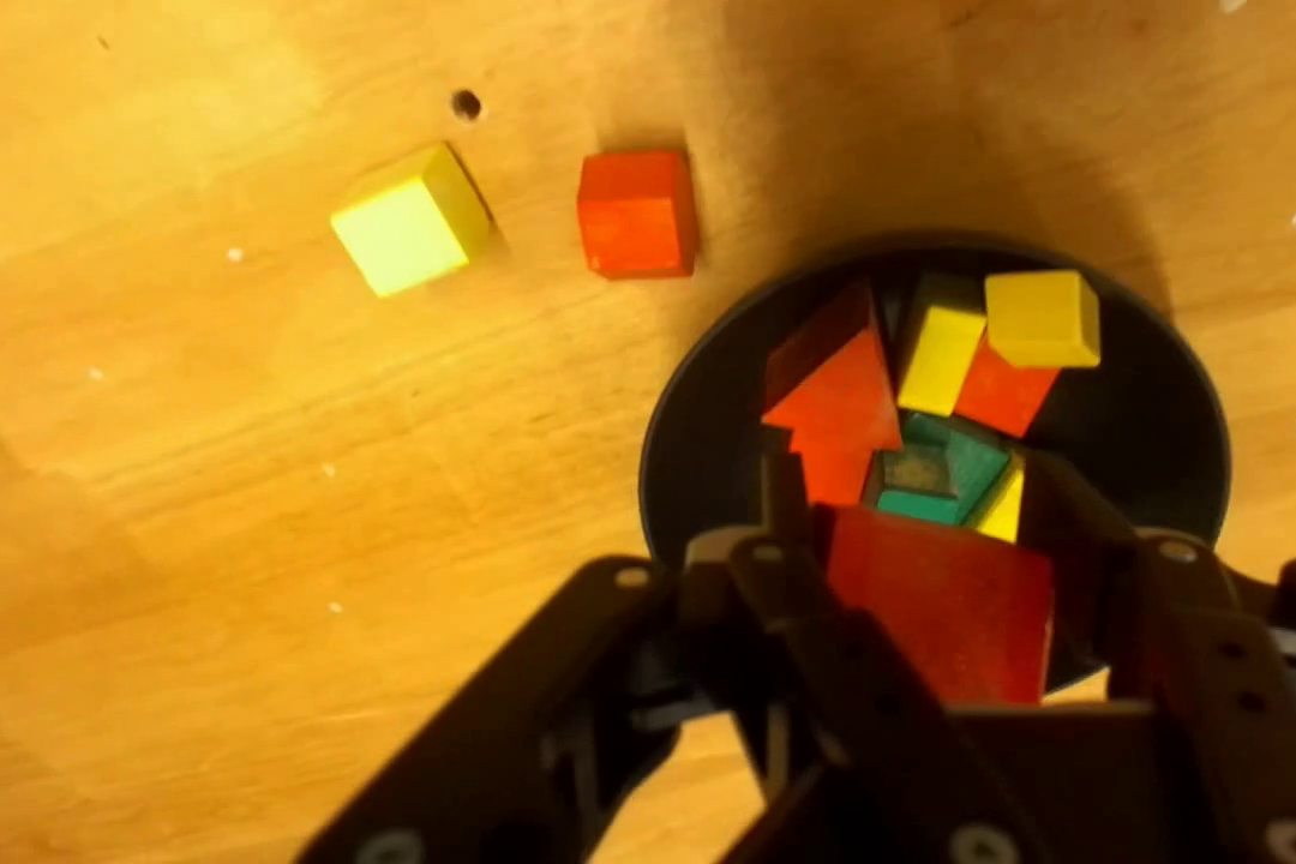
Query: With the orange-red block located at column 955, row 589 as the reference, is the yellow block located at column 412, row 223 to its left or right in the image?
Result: Left.
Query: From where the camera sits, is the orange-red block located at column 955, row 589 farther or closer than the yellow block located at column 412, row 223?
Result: Closer.
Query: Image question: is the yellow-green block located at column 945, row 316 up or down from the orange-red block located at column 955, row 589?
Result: Up.
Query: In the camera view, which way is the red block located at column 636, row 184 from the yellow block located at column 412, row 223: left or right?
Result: Right.
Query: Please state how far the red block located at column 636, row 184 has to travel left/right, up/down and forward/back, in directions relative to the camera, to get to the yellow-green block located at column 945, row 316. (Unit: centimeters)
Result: Right by 9.0 centimeters; down by 3.7 centimeters; forward by 0.8 centimeters.
